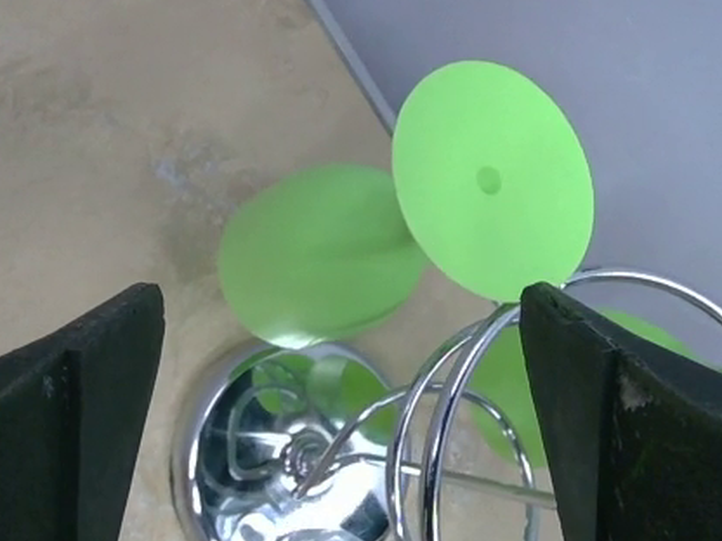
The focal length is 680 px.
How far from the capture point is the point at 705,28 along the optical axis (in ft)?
1.164

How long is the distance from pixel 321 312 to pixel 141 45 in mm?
231

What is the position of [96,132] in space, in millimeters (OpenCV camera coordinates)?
(-153, -80, 385)

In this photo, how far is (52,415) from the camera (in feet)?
0.307

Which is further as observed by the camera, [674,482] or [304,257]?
[304,257]

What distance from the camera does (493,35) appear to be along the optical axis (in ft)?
1.457

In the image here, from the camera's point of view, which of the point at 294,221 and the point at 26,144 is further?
the point at 26,144

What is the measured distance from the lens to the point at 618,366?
0.099 m

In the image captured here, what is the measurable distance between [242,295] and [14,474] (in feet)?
0.768

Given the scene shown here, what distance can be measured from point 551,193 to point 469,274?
4.3 centimetres

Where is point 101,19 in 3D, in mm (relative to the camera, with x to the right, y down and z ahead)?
(-156, -151, 396)

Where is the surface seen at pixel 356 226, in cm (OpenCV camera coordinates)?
(-0.2, -1.7, 25.9)

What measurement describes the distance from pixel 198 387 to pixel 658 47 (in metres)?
0.323

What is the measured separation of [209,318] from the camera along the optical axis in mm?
402

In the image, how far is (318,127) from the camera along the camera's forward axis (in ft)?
1.497

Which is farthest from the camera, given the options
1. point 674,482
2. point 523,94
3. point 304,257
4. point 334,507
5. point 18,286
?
point 334,507

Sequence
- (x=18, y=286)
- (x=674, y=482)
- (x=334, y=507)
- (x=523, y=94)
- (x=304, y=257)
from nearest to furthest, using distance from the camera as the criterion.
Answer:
1. (x=674, y=482)
2. (x=523, y=94)
3. (x=304, y=257)
4. (x=18, y=286)
5. (x=334, y=507)

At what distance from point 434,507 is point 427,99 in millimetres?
113

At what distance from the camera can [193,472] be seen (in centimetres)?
37.2

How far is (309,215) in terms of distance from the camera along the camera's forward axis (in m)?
0.270

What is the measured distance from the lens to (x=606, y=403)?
0.337ft

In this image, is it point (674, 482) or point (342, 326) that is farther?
point (342, 326)

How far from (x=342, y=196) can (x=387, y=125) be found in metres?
0.245
